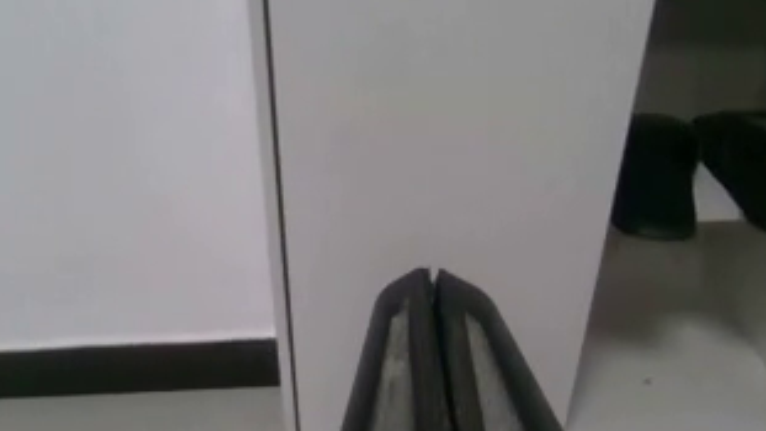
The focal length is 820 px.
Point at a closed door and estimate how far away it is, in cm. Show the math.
Location: (442, 102)
Endpoints: (282, 172), (616, 172)
Span in the image = 616 − 282 = 334 px
Real span ≈ 24.4 cm
Distance from the camera = focal length × real span ÷ span in the image = 820 × 24.4 ÷ 334 = 59.9 cm
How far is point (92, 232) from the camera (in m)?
0.91
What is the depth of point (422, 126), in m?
0.56
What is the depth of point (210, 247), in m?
0.93
